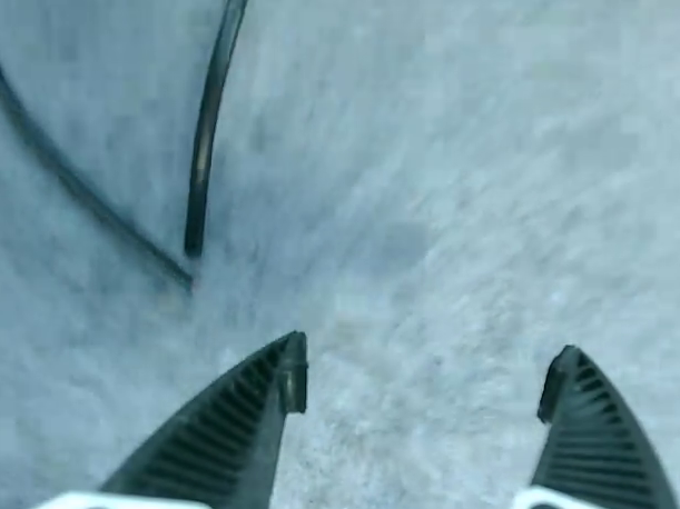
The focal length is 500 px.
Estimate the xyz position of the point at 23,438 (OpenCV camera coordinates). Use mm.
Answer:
(-96, 56, 153)

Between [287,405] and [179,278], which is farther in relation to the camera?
[179,278]

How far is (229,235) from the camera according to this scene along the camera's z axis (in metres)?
0.161

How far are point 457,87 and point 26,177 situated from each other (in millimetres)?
141

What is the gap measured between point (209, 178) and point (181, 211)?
14 millimetres

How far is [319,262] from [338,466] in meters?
0.067

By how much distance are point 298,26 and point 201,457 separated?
0.135m

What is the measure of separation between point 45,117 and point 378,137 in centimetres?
10.4

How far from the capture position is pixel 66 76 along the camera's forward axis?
0.156 m

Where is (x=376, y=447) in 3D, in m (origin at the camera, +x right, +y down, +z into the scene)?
(0.012, 0.064, 0.166)

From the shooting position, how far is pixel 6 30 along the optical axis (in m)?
0.154

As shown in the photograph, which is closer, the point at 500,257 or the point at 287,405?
the point at 287,405

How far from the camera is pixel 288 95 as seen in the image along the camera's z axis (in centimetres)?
16.4

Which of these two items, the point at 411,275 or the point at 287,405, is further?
the point at 411,275

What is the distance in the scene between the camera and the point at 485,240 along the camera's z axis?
17.2 centimetres

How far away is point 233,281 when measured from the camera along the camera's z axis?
0.161 metres

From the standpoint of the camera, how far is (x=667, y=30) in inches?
7.13

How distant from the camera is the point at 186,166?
16.0 cm

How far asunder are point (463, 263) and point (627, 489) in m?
0.099

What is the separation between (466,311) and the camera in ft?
0.560

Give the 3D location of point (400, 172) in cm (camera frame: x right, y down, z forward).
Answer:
(2.0, -2.7, 16.8)
